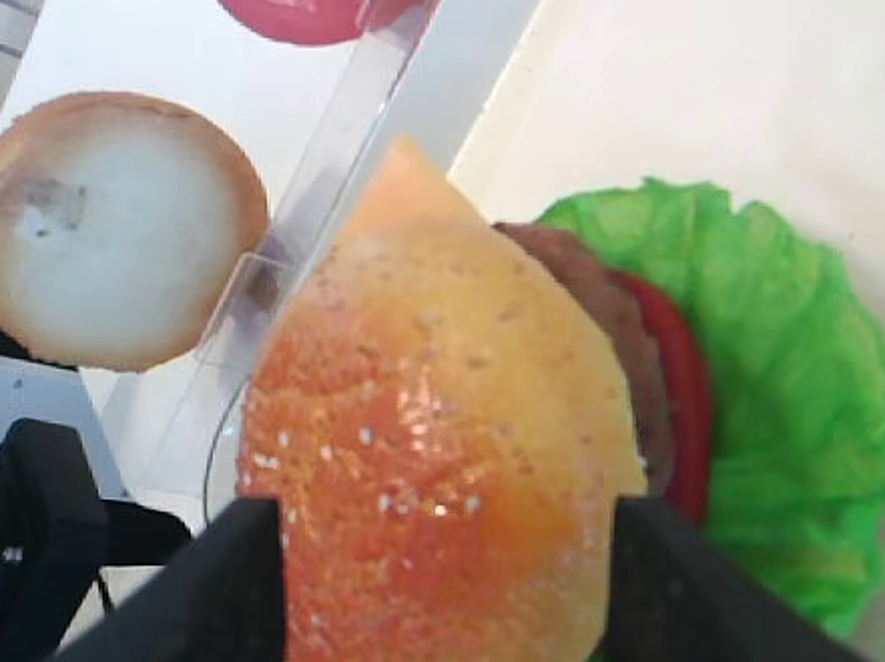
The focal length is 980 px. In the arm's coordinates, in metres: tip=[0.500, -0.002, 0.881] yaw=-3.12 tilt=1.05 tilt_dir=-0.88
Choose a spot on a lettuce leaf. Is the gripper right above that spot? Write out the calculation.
Lettuce leaf: at (809, 470)
Where the gripper would land: (570, 580)
Error right in the picture ≈ 0.017 m
Error up in the picture ≈ 0.020 m
Picture right, in the arm's axes = (cos(yaw), sin(yaw)) = (cos(-3.12), sin(-3.12)) = (-1.000, -0.022)
Picture up, in the arm's axes = (-sin(yaw), cos(yaw)) = (0.022, -1.000)
Move = error right · picture right + error up · picture up = 0.017 · (-1.000, -0.022) + 0.020 · (0.022, -1.000) = (-0.017, -0.020) m
Goal = tip + move = (0.500, -0.002) + (-0.017, -0.020) = (0.483, -0.022) m
Length of the move = √((-0.017)² + (-0.020)²) = 0.026 m
Lined up (within 0.02 m)? 0.026 ≥ 0.02, so no
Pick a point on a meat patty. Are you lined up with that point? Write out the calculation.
Meat patty: at (568, 259)
Where the gripper would land: (570, 580)
Error right in the picture ≈ -0.015 m
Error up in the picture ≈ 0.063 m
Picture right, in the arm's axes = (cos(yaw), sin(yaw)) = (cos(-3.12), sin(-3.12)) = (-1.000, -0.022)
Picture up, in the arm's axes = (-sin(yaw), cos(yaw)) = (0.022, -1.000)
Move = error right · picture right + error up · picture up = -0.015 · (-1.000, -0.022) + 0.063 · (0.022, -1.000) = (0.016, -0.063) m
Goal = tip + move = (0.500, -0.002) + (0.016, -0.063) = (0.516, -0.065) m
Length of the move = √(0.016² + (-0.063)²) = 0.065 m
Lined up (within 0.02 m)? 0.065 ≥ 0.02, so no
